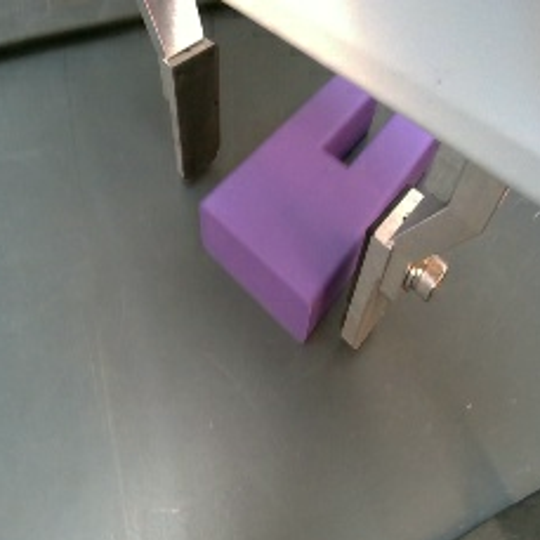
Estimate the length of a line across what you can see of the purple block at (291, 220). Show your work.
Real span ≈ 9.6 cm
Edge pixels: (244, 285), (374, 108)
Span in pixels = √((374 − 244)² + (285 − 108)²) = 220 px
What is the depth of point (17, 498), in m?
0.112
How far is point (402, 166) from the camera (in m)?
0.149
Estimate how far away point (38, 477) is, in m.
0.114
